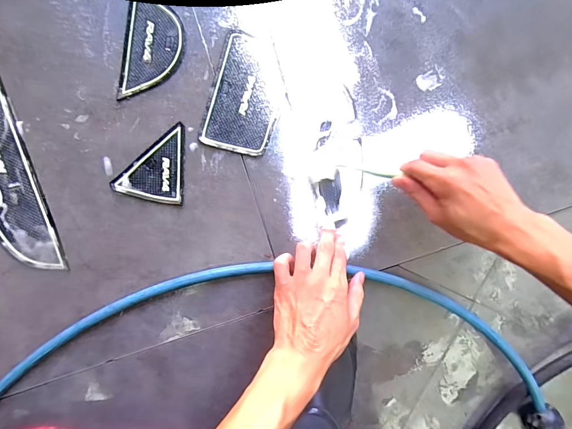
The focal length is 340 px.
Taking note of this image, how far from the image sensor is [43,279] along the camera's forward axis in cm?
41.1

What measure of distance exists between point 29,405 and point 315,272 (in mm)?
396

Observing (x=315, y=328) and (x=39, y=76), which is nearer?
(x=315, y=328)

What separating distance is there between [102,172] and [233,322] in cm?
24.2

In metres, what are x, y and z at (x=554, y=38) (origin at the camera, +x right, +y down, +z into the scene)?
(0.337, -0.221, 0.431)

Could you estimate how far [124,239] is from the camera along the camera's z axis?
1.369ft

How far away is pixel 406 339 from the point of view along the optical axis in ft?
1.53

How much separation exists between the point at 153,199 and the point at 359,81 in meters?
0.29

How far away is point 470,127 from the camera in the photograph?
17.13 inches

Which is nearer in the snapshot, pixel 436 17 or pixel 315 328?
pixel 315 328

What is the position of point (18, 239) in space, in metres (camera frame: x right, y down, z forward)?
(-0.318, 0.030, 0.408)

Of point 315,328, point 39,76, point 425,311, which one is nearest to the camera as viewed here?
point 315,328

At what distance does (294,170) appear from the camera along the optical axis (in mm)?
423

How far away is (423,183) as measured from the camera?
0.36 meters

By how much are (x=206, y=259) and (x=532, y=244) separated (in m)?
0.34

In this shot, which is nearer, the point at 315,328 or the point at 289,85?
the point at 315,328

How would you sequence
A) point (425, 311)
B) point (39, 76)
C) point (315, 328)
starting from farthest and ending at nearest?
1. point (425, 311)
2. point (39, 76)
3. point (315, 328)

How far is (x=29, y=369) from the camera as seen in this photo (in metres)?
0.41

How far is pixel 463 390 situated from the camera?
0.49 meters

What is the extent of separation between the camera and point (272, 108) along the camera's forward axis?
41.7 centimetres

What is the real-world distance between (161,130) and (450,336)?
0.47 metres

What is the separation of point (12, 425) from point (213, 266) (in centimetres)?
32.1

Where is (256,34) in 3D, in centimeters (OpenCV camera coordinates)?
(-3.5, -21.5, 40.9)
